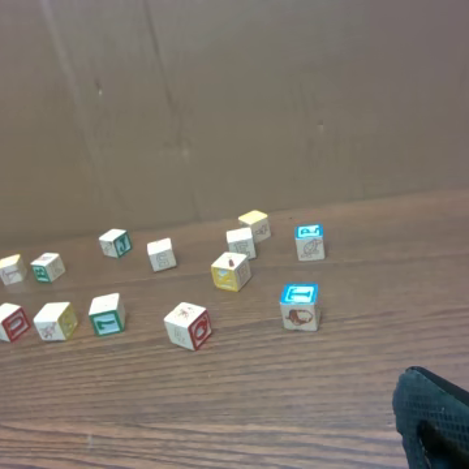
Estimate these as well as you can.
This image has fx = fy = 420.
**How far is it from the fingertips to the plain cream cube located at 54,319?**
Approx. 38.3 cm.

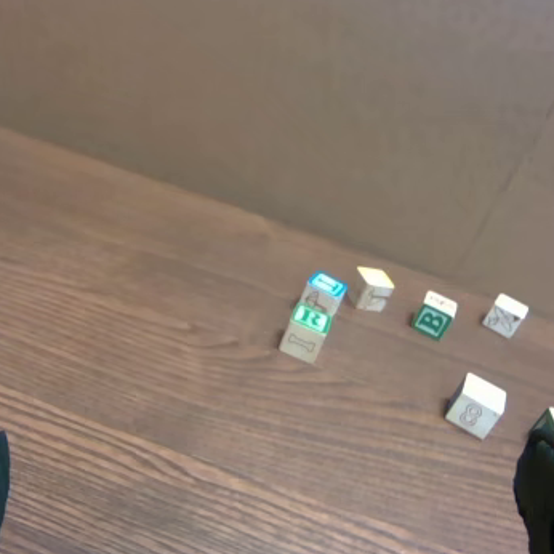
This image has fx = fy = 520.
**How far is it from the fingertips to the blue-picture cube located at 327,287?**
Approx. 37.0 cm.

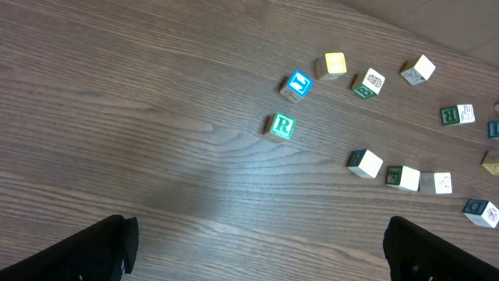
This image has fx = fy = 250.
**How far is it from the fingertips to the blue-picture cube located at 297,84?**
Approx. 28.1 cm.

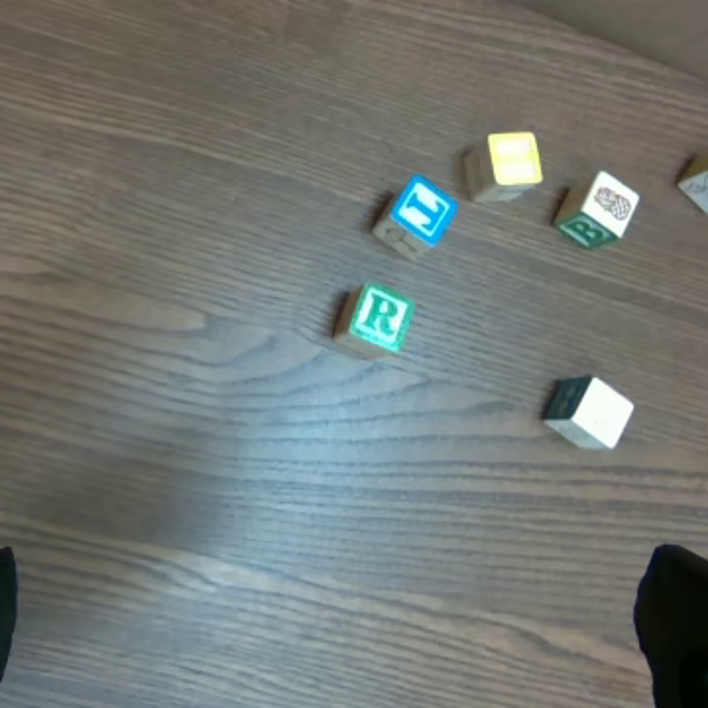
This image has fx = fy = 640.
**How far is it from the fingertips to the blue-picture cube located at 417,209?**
Approx. 28.2 cm.

